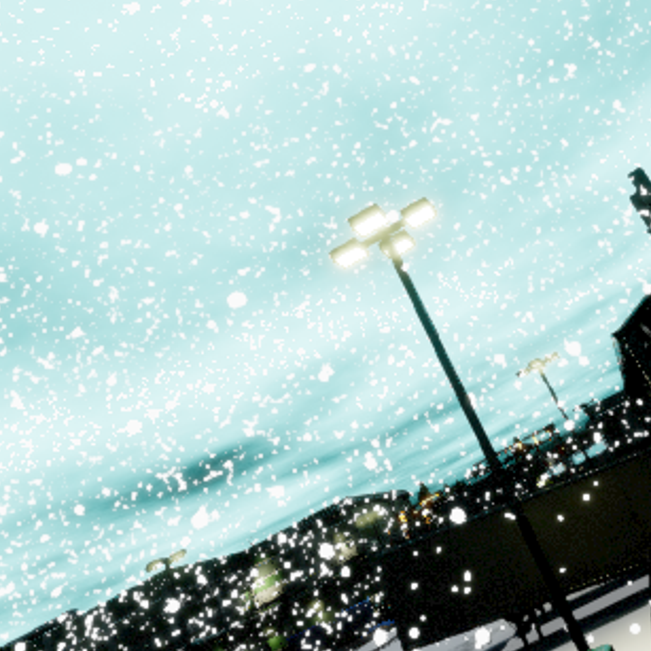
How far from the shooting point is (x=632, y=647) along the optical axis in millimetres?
14955

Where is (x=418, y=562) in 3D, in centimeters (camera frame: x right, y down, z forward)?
(301, 697, 2117)

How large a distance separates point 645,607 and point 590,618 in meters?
2.95

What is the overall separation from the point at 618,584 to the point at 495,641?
6355 mm

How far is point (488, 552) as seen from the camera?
20.3m

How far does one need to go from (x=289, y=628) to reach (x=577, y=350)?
8292 centimetres

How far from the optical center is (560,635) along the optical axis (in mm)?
20578

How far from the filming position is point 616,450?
248 feet

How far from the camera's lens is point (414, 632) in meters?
5.99

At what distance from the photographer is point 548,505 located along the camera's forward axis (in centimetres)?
1977

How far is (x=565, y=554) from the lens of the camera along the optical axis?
63.6ft

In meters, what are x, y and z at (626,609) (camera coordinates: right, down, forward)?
(8.59, 7.88, 19.11)

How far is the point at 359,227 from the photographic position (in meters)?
13.9

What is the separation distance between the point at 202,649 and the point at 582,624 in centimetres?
7016

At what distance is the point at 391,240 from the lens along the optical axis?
47.8ft

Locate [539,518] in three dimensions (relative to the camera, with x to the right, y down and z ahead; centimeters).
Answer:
(637, 551, 1983)
